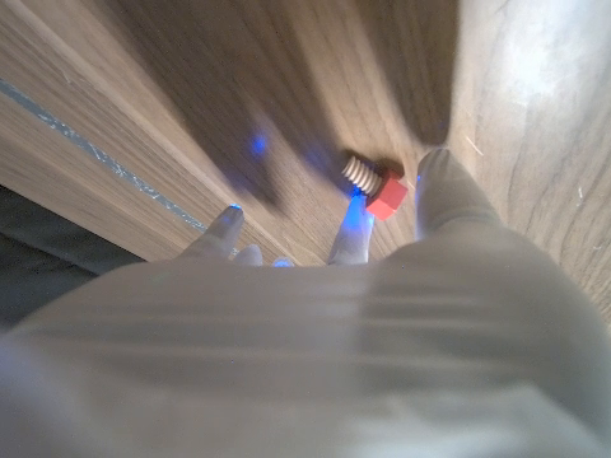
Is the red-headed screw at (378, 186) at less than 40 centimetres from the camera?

yes

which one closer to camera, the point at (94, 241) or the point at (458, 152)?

the point at (458, 152)

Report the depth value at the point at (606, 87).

10.1 centimetres

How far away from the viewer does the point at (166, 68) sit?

14.0 centimetres

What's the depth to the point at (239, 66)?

12.9 centimetres

